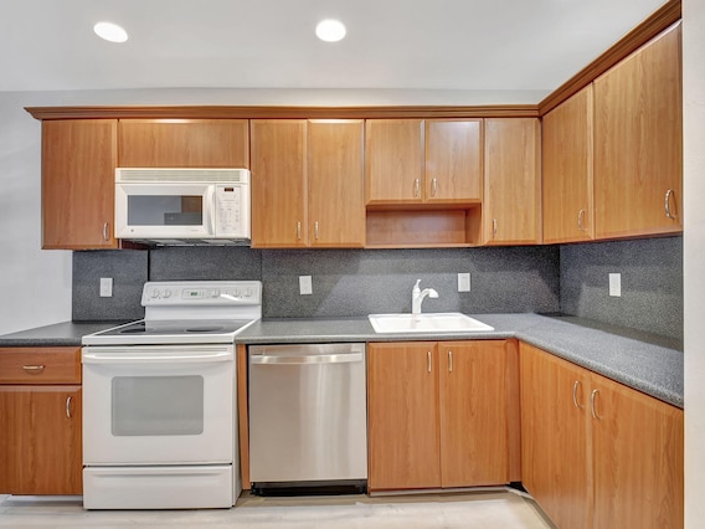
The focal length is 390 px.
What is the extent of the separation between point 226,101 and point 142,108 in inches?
22.5

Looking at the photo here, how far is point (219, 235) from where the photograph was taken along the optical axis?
2203mm

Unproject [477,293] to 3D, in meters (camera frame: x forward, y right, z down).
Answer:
(2.64, 0.85, 0.20)

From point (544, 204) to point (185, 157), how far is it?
2137 millimetres

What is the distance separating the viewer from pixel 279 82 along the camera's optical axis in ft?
8.42

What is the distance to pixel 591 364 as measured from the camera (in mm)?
1384

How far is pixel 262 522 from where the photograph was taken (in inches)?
74.4

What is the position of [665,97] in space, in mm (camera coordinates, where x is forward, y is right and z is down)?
(1378, 1115, -594)

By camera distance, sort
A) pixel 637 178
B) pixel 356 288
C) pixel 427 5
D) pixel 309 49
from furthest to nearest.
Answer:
pixel 356 288 > pixel 309 49 > pixel 427 5 > pixel 637 178

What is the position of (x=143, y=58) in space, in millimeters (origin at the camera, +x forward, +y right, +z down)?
(2287, -1235, -1213)

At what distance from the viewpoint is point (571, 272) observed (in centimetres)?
252

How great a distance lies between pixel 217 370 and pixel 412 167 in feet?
5.16

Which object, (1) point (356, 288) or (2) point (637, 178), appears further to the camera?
(1) point (356, 288)

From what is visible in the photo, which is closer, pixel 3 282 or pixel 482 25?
pixel 482 25

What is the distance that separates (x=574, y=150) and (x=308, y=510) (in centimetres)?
227

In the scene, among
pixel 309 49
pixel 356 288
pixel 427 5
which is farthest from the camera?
pixel 356 288

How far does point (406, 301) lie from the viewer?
2.62 metres

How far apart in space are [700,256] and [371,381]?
147 centimetres

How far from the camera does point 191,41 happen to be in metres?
2.13

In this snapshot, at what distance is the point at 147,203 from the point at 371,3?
1594mm

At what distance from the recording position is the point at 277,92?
8.65 ft

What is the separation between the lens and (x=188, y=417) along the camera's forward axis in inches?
76.7

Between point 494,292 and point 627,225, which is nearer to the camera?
point 627,225
